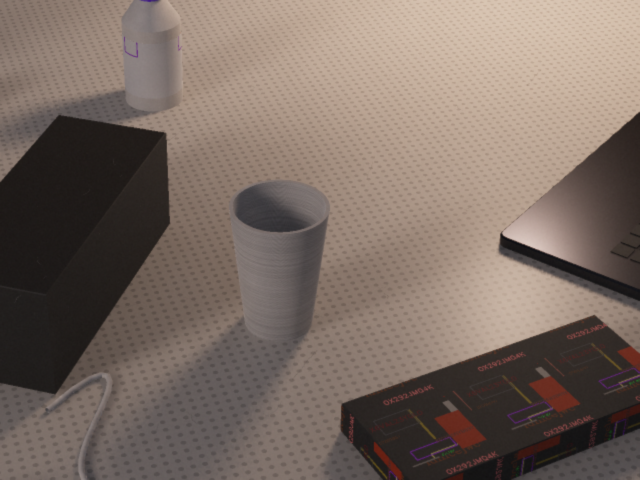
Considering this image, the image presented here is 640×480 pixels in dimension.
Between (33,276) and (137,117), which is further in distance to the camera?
(137,117)

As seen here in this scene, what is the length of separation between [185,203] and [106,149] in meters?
0.132

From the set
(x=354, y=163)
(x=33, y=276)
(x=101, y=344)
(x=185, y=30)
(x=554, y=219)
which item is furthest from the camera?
(x=185, y=30)

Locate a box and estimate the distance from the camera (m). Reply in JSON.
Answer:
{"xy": [74, 240], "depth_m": 1.210}

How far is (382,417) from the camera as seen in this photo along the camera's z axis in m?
1.147

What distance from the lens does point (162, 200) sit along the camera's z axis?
137.4cm

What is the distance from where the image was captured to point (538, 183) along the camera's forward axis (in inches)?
58.25

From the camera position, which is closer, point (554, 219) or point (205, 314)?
point (205, 314)

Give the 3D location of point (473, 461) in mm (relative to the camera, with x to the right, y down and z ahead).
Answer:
(110, 159, 1109)

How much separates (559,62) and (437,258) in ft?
1.356

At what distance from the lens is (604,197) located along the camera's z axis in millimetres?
1439

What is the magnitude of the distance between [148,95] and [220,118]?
0.077 metres

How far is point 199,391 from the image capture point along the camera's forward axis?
1.211 meters

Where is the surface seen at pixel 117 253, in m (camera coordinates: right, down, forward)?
(-0.169, 0.011, 1.284)

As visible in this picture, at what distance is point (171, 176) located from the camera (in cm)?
147.6

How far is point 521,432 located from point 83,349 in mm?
361

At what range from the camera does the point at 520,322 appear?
4.248ft

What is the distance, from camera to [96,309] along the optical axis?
1.259m
